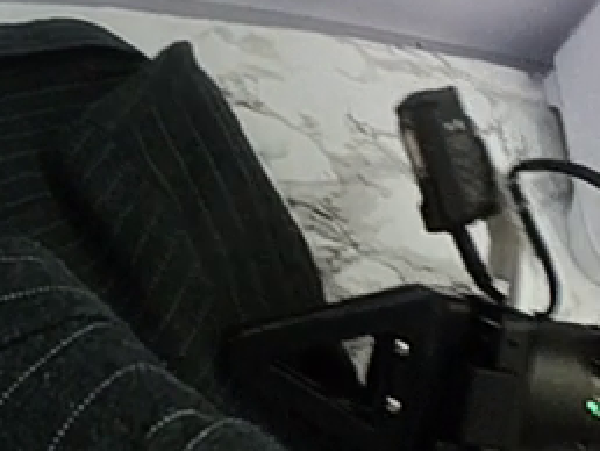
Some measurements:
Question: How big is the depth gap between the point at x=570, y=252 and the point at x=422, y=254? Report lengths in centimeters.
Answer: 8.5

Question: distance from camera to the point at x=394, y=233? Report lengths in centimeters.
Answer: 44.7

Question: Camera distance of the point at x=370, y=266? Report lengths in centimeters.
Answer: 42.4

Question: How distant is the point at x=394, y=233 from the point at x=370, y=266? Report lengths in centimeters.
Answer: 3.3

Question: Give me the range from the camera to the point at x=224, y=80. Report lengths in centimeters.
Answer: 44.5

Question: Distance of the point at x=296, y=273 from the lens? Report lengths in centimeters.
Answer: 35.5

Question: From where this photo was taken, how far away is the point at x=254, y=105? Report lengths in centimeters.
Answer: 44.5

